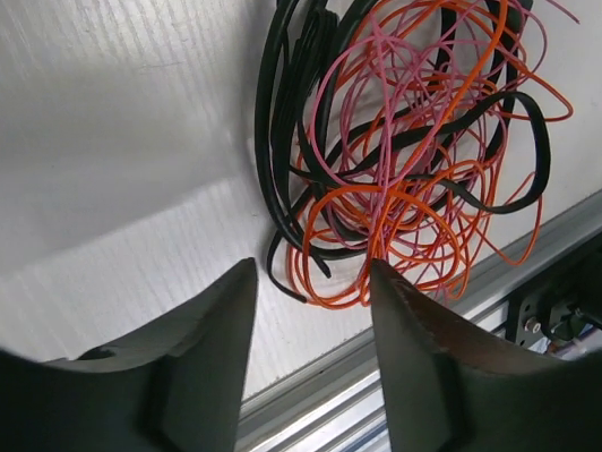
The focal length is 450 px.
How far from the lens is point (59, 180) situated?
0.492 feet

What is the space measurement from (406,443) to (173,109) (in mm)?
129

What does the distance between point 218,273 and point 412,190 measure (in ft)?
0.314

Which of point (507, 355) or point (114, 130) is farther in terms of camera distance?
point (114, 130)

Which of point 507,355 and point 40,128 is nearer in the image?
point 507,355

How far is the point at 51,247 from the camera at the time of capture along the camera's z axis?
0.158 m

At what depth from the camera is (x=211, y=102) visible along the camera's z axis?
164 mm

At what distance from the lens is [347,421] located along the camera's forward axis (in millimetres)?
297

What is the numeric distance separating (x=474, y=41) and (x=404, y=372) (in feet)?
0.605

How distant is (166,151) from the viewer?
0.537 feet

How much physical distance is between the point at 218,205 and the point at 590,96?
263 mm

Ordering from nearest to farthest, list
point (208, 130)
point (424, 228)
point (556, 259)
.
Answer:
point (208, 130)
point (424, 228)
point (556, 259)

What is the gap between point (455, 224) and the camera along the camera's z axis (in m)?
0.262

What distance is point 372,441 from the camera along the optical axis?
12.67 inches

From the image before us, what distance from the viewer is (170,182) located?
0.169 m

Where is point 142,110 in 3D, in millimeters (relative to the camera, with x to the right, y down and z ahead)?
(-55, -40, 154)

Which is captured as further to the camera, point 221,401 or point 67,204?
point 67,204

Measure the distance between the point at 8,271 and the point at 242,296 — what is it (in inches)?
3.60

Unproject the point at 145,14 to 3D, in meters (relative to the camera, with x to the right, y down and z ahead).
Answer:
(-0.050, -0.068, 0.142)

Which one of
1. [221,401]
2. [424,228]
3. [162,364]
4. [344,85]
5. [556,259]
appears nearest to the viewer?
[162,364]

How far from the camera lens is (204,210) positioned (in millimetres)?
181

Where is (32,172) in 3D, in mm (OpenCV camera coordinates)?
(-87, -17, 145)

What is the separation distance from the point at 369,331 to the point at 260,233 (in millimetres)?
115
